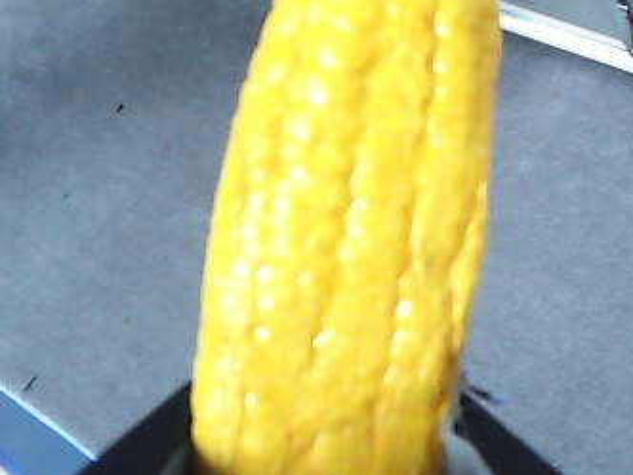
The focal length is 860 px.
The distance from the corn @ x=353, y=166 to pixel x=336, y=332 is 2.0 centimetres.
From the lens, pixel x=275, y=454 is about 10.3 centimetres away.
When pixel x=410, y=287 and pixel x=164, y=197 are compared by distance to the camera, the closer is pixel x=410, y=287.
